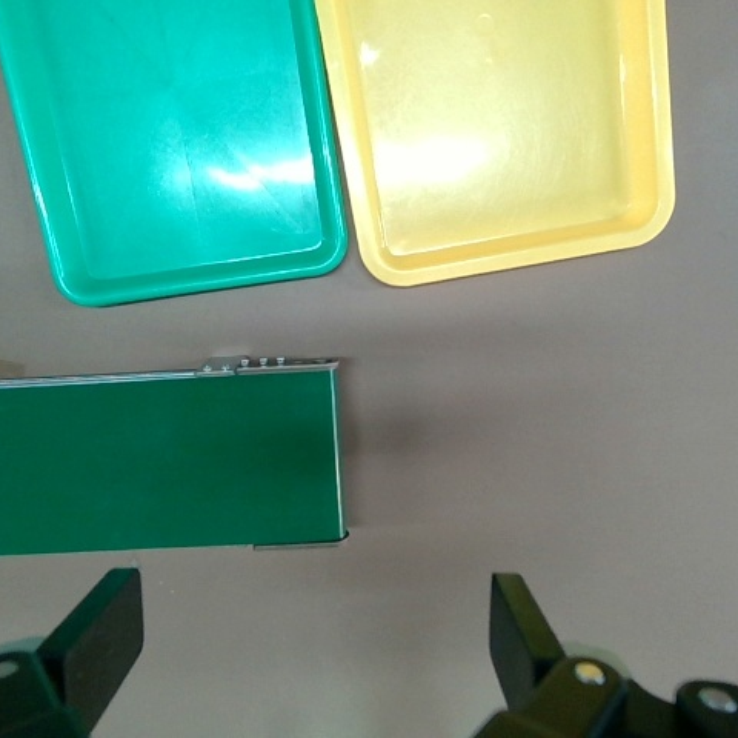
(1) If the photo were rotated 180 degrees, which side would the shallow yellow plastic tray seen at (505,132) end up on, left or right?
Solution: left
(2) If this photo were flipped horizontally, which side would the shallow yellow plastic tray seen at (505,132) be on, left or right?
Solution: left
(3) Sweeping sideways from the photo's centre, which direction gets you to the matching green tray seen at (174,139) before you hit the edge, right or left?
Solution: left
